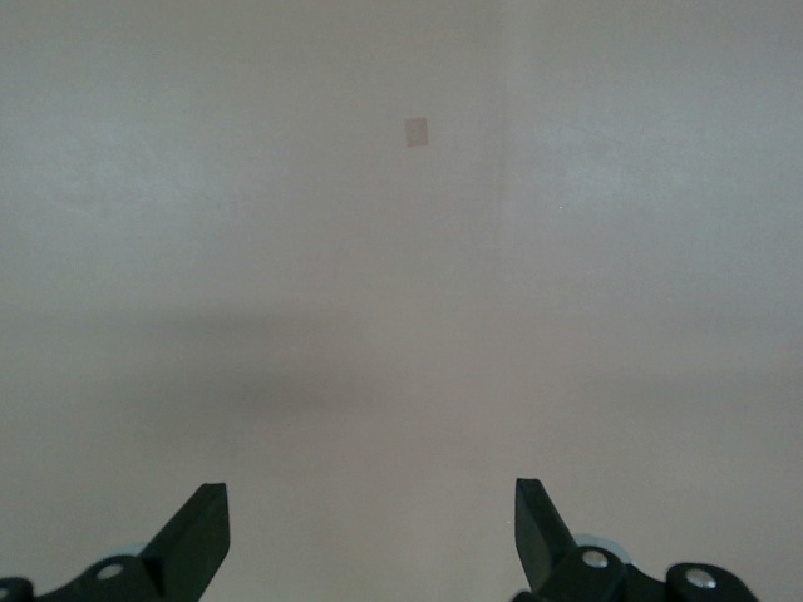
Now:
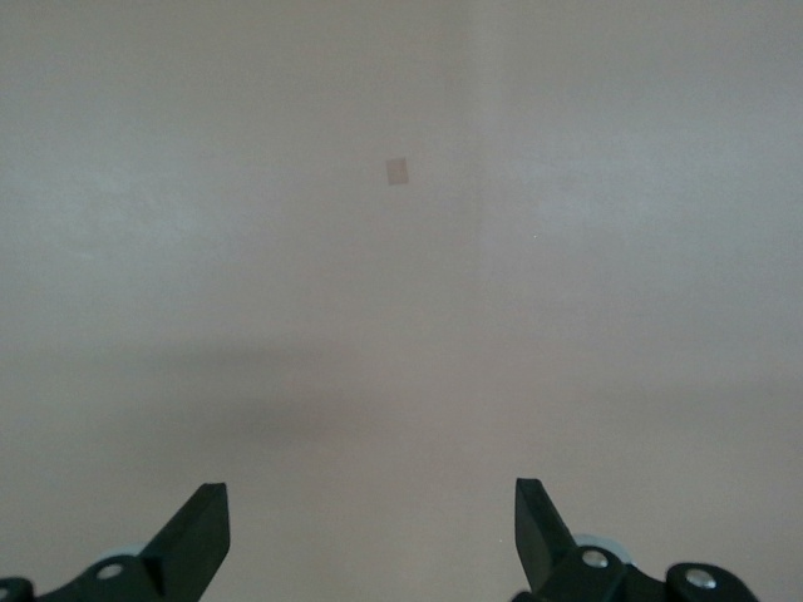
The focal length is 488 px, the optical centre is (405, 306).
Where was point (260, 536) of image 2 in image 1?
[260, 510]
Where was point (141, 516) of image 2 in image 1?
[137, 486]
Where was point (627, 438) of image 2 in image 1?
[646, 422]
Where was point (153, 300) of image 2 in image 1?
[152, 262]
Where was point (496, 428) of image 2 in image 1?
[509, 408]
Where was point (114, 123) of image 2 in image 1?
[111, 68]
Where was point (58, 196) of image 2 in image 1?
[50, 146]
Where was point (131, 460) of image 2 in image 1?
[127, 429]
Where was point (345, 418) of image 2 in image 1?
[353, 392]
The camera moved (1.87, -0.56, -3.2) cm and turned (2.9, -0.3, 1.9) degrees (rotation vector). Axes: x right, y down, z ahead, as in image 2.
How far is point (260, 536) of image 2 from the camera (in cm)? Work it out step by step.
Match in image 1: (260, 510)
Lens distortion: small
With the camera's turn undone = (260, 510) rotated by (-2.9, 0.3, -1.9) degrees = (267, 544)
Shift in y = 544 − 536 = 8 px, too small to triangulate
Estimated depth ≈ 61.7 cm
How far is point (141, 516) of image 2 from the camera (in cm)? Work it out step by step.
Match in image 1: (137, 486)
Lens distortion: small
With the camera's turn undone = (137, 486) rotated by (-2.9, 0.3, -1.9) degrees = (141, 523)
Shift in y = 523 − 516 = 7 px, too small to triangulate
Estimated depth ≈ 61.7 cm
